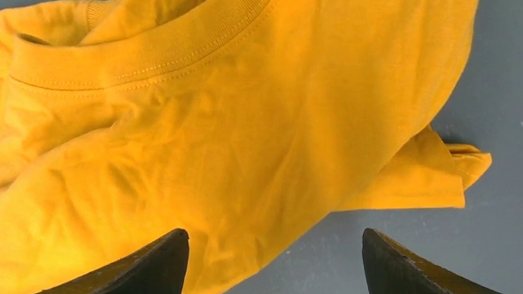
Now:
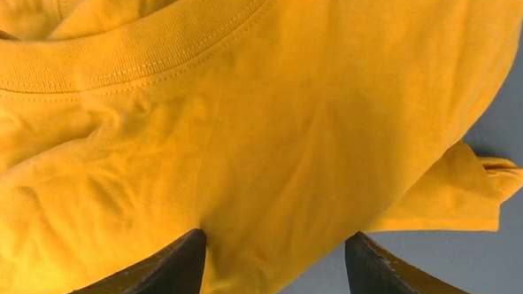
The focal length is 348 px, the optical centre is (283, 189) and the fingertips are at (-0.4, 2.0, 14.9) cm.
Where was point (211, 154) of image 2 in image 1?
[214, 142]
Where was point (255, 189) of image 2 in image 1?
[252, 171]
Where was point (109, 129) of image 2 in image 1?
[129, 119]
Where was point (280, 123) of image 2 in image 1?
[274, 114]
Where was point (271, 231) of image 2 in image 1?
[266, 206]
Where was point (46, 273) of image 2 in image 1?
[67, 251]
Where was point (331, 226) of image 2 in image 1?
[317, 200]
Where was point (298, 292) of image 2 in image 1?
[292, 272]
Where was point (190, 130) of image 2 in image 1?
[197, 122]
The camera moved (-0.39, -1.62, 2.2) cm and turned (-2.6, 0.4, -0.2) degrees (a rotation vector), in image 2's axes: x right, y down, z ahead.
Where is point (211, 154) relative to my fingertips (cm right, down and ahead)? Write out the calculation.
Match in image 1: (214, 142)
Lens distortion: small
Corrected for the turn = (214, 142) rotated by (2.6, -0.4, 0.2) degrees = (211, 125)
Disparity in y = 125 - 154 = -29 px
Pixels from centre = 125 - 189 = -64 px
Depth = (focal length * move down - pixels from centre * move ahead) / disparity = (348 * (-1.62) - (-64) * 2.2) / (-29) = (-563.76 - (-140.8)) / (-29) = -422.96 / (-29) = 14.6 cm
Right of the camera = (x - centre x) * depth / focal length = (211 - 283) * 14.6 / 348 = -3.0 cm
Down from the camera = (y - centre y) * depth / focal length = (154 - 189) * 14.6 / 348 = -1.5 cm
From the fingertips = (right, down, depth) - fingertips = (-3.0, -1.5, 14.6) - (-0.4, 2.0, 14.9) = (-2.6, -3.5, -0.3) cm
Between the fingers? no
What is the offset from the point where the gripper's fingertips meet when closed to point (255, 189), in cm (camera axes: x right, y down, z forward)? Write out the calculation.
Match in image 1: (252, 171)
Lens distortion: small
Corrected for the turn = (252, 171) rotated by (2.6, -0.4, 0.2) degrees = (250, 155)
Disparity in y = 155 - 189 = -34 px
Pixels from centre = 155 - 189 = -34 px
Depth = (focal length * move down - pixels from centre * move ahead) / disparity = (348 * (-1.62) - (-34) * 2.2) / (-34) = (-563.76 - (-74.8)) / (-34) = -488.96 / (-34) = 14.4 cm
Right of the camera = (x - centre x) * depth / focal length = (255 - 283) * 14.4 / 348 = -1.2 cm
Down from the camera = (y - centre y) * depth / focal length = (189 - 189) * 14.4 / 348 = 0.0 cm
From the fingertips = (right, down, depth) - fingertips = (-1.2, 0.0, 14.4) - (-0.4, 2.0, 14.9) = (-0.8, -2.0, -0.5) cm
Between the fingers? maybe
